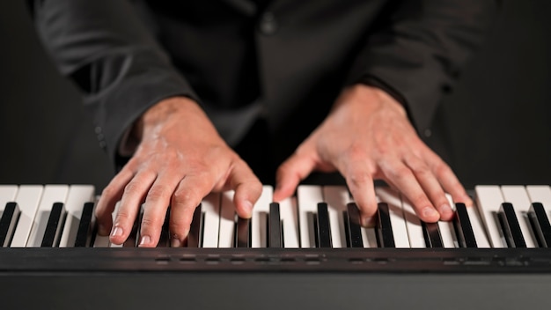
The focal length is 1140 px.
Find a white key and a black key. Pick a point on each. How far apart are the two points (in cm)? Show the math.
White key: at (75, 212), depth ~ 104.1 cm
Black key: at (84, 225), depth ~ 101.0 cm
Gap across the image ~ 1.7 cm
Depth gap = 104.1 - 101.0 = 3.1 cm
Straight-line distance = sqrt(gap across the image**2 + depth gap**2) = sqrt(1.7**2 + 3.1**2) = 3.5 cm
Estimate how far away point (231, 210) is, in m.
1.044
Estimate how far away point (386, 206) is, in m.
1.035
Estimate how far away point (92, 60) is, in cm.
125.0
